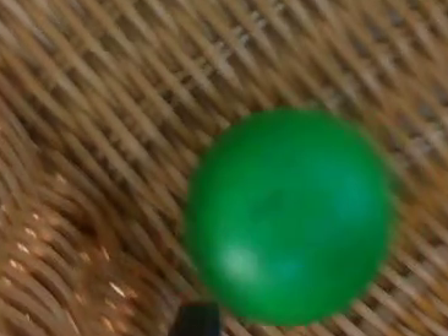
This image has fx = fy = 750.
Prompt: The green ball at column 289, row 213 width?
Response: 0.045m

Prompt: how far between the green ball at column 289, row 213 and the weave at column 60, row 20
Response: 0.068m

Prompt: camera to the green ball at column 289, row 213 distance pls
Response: 0.149m

